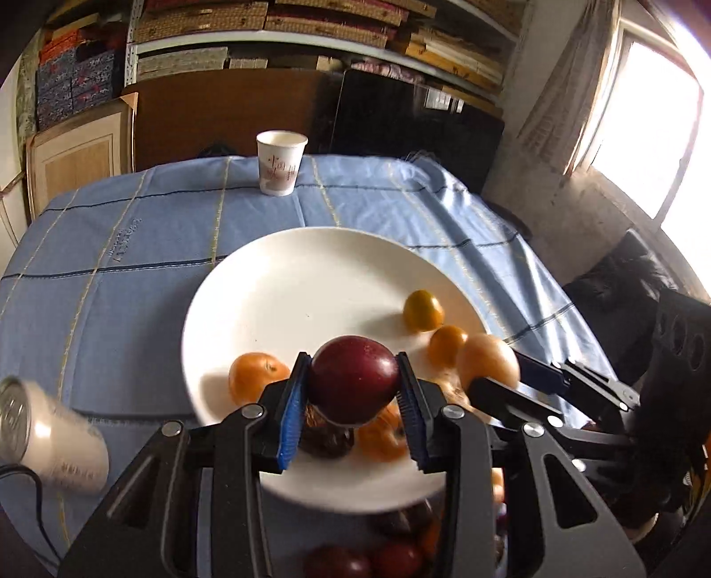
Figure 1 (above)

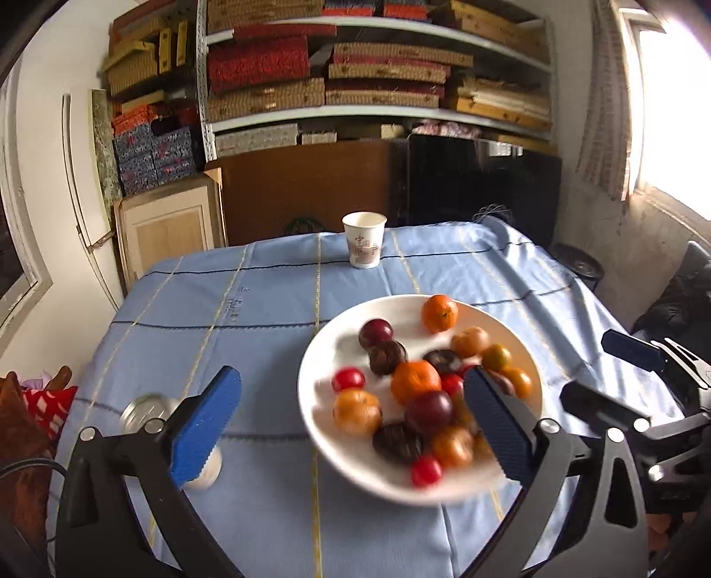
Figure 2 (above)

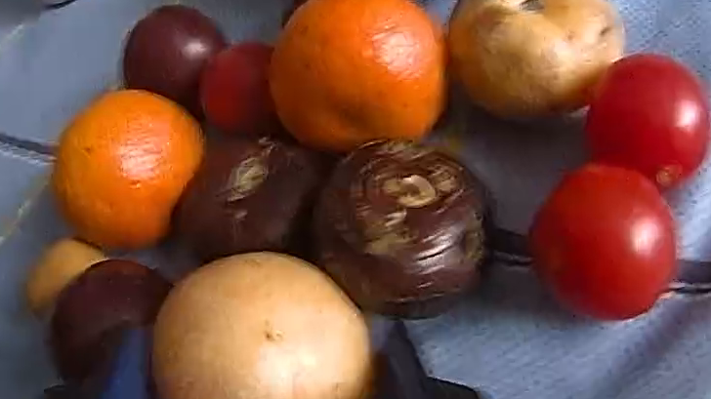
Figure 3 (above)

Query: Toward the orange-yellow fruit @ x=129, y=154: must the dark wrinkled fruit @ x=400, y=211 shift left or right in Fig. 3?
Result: left
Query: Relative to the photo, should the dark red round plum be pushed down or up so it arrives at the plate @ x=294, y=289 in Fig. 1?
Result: up
